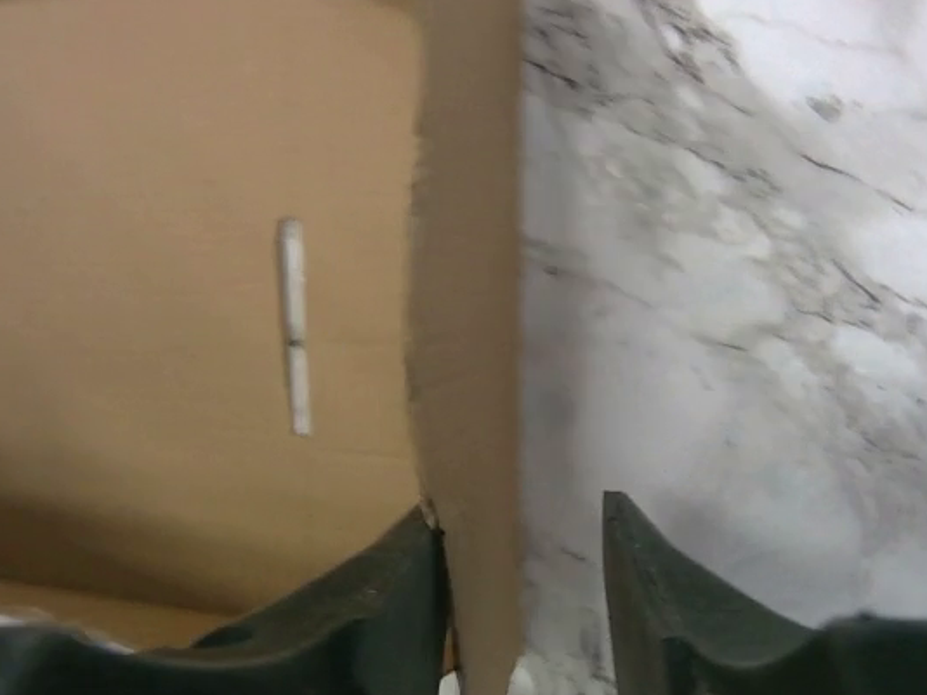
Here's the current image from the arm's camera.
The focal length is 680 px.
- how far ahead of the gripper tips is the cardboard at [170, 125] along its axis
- 10.1 centimeters in the pointing direction.
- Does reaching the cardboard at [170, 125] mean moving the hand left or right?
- Left, that's it.
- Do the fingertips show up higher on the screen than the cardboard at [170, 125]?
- No.
